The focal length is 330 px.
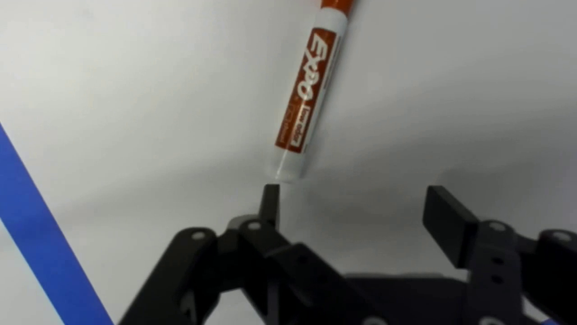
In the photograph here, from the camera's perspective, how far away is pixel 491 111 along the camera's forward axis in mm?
205

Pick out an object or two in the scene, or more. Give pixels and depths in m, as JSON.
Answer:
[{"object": "red marker", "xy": [310, 85], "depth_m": 0.168}]

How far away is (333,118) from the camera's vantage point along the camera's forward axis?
0.191m

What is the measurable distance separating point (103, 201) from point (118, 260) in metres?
0.035

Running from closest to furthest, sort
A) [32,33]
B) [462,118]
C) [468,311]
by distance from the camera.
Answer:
[468,311] < [32,33] < [462,118]

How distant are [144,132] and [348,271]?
0.148 metres

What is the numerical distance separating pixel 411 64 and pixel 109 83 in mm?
165

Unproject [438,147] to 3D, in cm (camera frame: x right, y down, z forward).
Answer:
(9.2, -1.0, 20.5)

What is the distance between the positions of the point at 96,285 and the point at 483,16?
0.891 feet

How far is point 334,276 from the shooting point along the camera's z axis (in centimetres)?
8.7

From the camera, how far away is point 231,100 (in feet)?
0.590

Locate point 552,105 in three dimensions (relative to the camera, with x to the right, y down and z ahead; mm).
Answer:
(167, -37, 211)

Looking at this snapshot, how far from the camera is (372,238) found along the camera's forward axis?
0.688ft

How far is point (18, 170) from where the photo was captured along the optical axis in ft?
0.560

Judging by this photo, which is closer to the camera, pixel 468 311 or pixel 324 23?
pixel 468 311

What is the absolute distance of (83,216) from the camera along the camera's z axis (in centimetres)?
18.0

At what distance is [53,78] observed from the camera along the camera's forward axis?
0.541 ft
